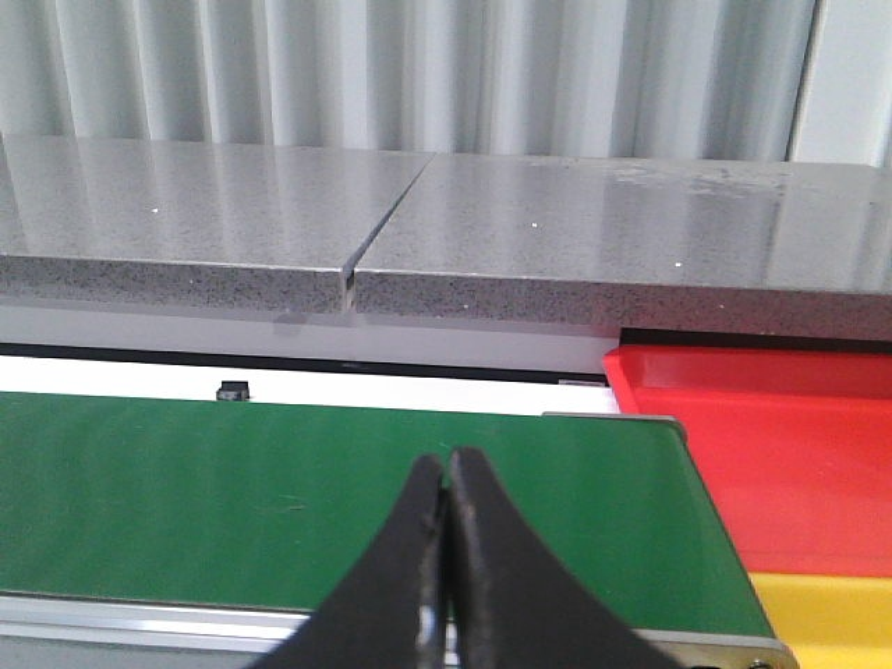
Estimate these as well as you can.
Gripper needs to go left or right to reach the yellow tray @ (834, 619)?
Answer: Easy: right.
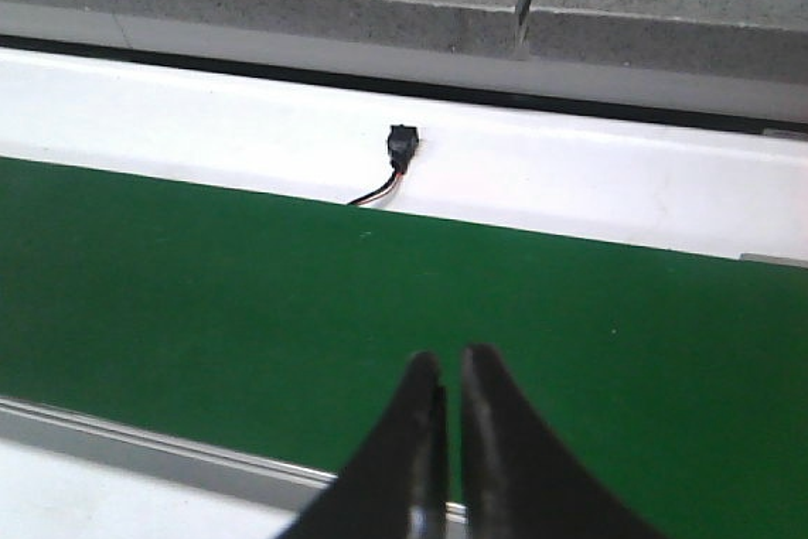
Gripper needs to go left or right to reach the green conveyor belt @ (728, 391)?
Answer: Easy: right.
